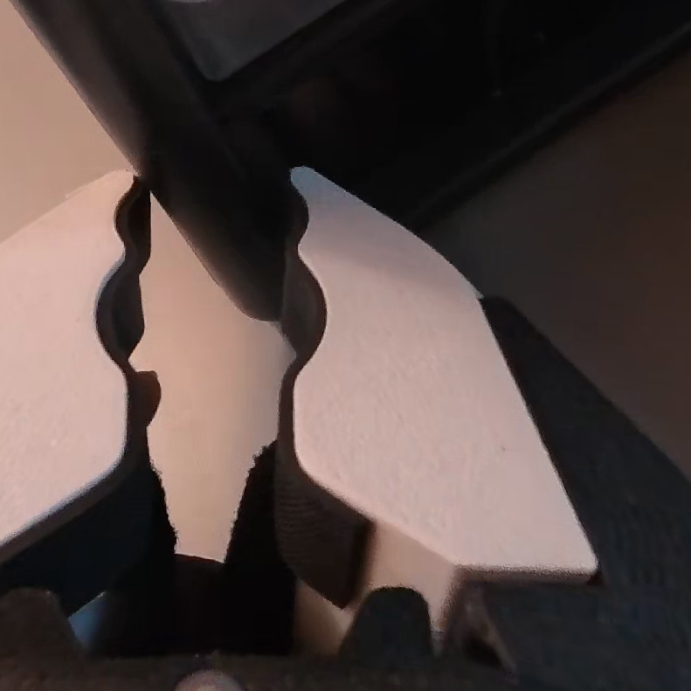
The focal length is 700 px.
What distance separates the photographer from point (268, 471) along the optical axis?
0.510ft

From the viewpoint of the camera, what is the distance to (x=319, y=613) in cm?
14.6

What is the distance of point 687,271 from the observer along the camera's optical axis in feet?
0.52

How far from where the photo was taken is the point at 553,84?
0.16 m

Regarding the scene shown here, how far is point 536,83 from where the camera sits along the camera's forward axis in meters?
0.16

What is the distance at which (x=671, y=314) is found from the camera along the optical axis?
15.6cm

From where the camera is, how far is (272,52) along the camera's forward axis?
105mm

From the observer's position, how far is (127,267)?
96mm

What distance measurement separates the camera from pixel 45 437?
0.07m

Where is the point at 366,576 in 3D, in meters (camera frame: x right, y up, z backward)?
(0.001, -0.022, -0.075)
